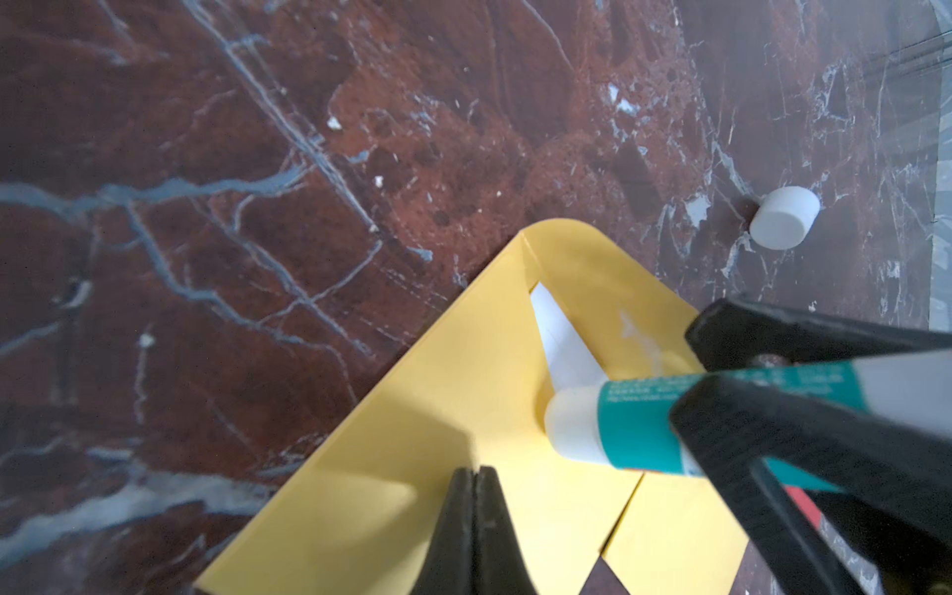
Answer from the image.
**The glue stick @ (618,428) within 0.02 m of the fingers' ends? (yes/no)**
no

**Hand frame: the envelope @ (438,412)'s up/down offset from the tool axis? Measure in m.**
up: 0.019 m

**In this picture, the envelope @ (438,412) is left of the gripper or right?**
left

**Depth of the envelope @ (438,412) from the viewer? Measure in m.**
0.093 m

